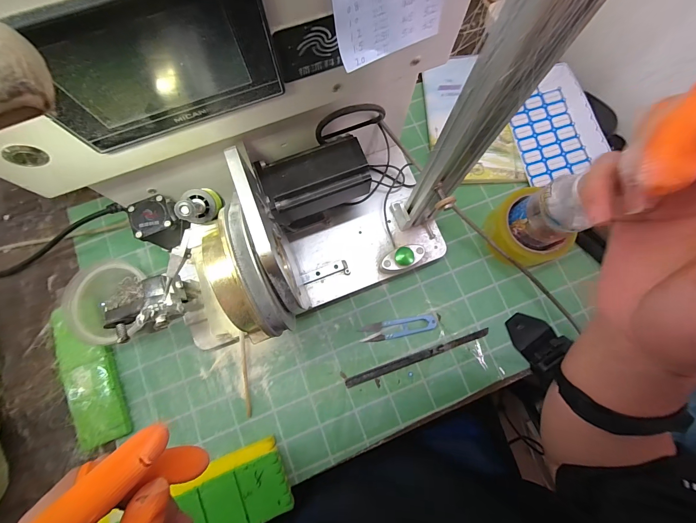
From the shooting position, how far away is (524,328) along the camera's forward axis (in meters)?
0.27

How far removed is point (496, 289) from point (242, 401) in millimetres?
373

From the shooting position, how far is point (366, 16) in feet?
0.63

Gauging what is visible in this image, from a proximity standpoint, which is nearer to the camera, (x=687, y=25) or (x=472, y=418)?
(x=687, y=25)

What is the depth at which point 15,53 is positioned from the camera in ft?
0.27

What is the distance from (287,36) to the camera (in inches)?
7.54

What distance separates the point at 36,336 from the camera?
423 millimetres

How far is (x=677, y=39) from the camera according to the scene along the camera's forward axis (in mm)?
364

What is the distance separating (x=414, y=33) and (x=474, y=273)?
309mm

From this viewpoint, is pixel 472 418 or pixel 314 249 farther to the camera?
pixel 472 418

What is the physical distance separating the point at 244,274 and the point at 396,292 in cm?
24.9

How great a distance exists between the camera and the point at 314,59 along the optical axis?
21.3cm

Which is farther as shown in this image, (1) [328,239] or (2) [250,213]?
(1) [328,239]

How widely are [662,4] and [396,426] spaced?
603mm

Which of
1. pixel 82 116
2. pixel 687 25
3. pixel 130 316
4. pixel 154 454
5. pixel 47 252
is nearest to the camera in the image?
pixel 154 454

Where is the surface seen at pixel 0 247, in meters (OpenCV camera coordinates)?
(-0.510, -0.020, 0.452)

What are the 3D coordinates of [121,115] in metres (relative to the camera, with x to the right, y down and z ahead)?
(-0.144, -0.093, 0.196)

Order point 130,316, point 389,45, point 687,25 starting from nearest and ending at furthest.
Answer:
point 389,45, point 130,316, point 687,25

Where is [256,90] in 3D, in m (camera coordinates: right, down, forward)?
(-0.064, -0.119, 0.215)

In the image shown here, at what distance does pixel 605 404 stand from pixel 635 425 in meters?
0.02

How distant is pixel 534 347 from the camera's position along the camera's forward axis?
10.50 inches

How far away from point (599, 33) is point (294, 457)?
701mm

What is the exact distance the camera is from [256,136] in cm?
31.9
